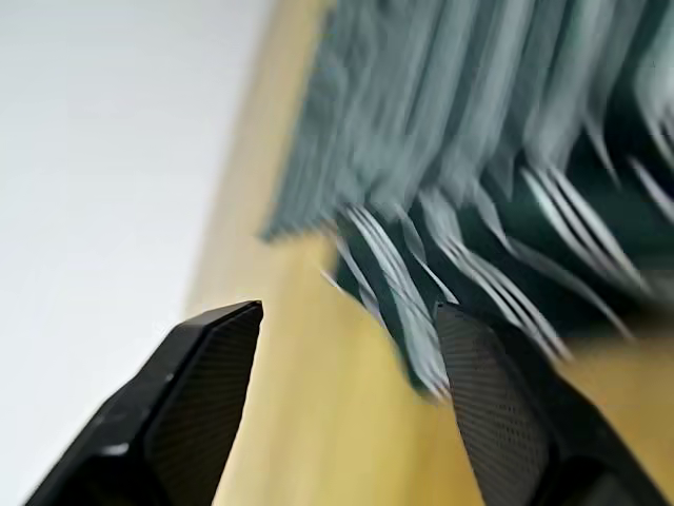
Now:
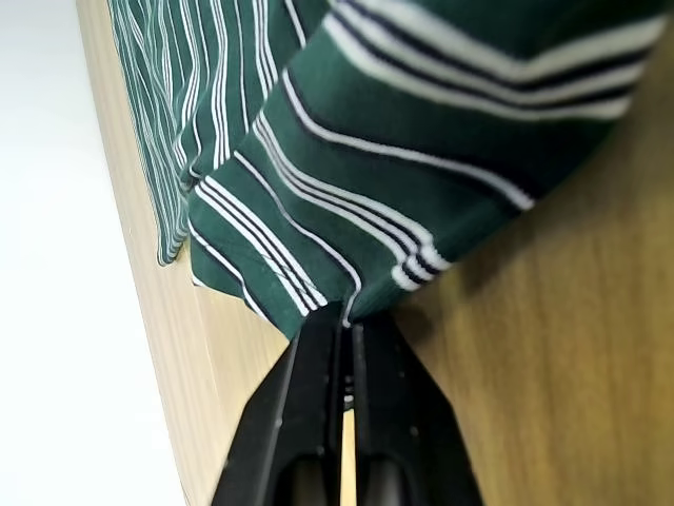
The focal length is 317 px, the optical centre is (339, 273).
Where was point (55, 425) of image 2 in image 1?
[106, 326]
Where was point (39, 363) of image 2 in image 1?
[117, 270]
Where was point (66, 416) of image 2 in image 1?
[118, 323]
